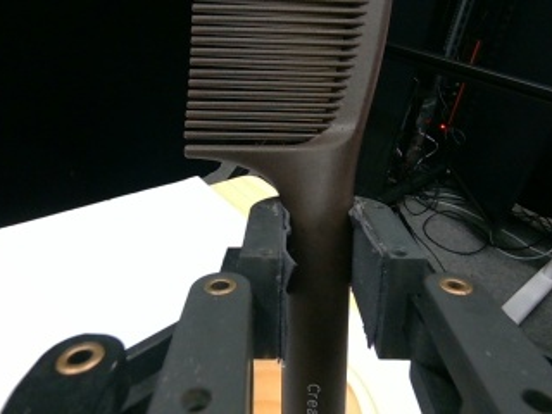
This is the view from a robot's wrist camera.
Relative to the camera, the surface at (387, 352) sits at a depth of 7.9 centimetres.
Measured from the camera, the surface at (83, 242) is 38.8 centimetres away.
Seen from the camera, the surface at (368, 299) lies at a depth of 8.4 centimetres.
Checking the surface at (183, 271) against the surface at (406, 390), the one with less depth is the surface at (406, 390).
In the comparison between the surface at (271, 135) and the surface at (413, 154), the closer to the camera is the surface at (271, 135).
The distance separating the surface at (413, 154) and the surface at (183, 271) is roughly 158.9 centimetres.
